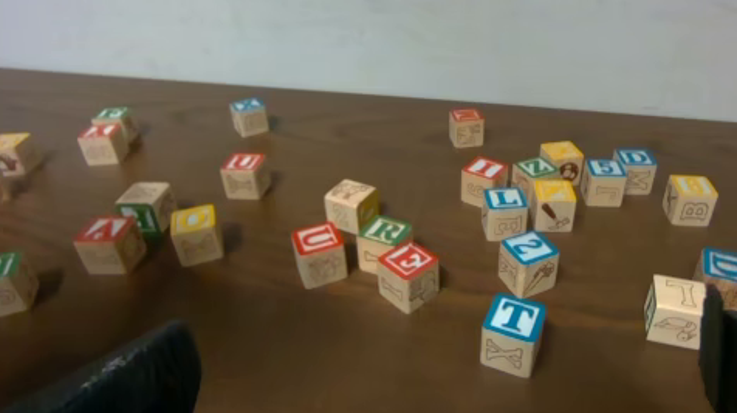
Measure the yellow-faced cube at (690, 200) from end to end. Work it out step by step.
Actual span: about 3.9 cm
Endpoints: (690, 177), (690, 225)
Apparent span = 225 - 177 = 48 px
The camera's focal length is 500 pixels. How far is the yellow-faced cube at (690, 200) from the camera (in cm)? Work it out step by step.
Depth = focal length * actual span / apparent span = 500 * 3.9 / 48 = 40.6 cm
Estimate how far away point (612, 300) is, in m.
0.338
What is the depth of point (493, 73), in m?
0.604
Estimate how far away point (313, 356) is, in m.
0.298
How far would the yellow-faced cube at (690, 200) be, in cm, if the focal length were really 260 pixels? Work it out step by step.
Depth = focal length * actual span / apparent span = 260 * 3.9 / 48 = 21.1 cm
